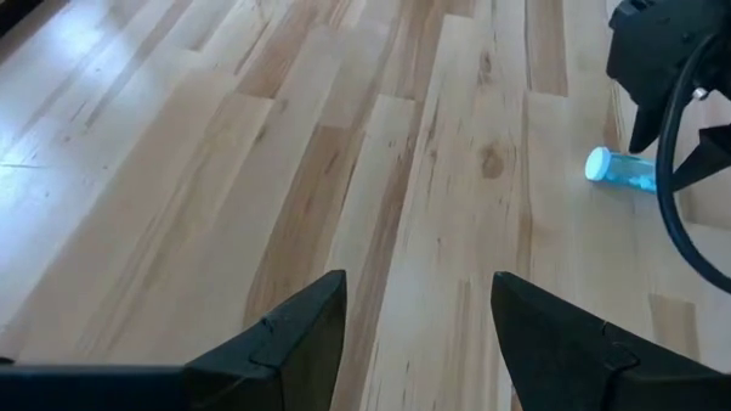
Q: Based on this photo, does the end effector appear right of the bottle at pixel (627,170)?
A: Nope.
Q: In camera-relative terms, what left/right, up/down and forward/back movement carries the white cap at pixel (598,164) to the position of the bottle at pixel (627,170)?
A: 23 mm right; 5 mm down; 1 mm back.
